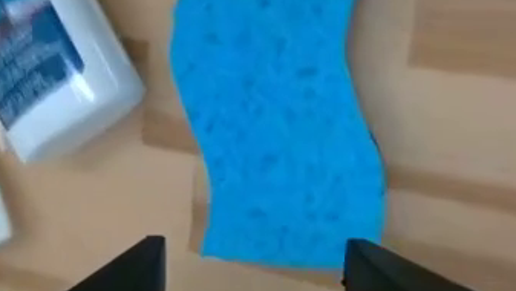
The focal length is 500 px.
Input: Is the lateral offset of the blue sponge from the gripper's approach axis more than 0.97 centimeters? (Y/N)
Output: Y.
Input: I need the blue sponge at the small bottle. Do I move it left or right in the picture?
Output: Left.
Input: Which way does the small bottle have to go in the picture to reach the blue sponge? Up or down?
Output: Down.
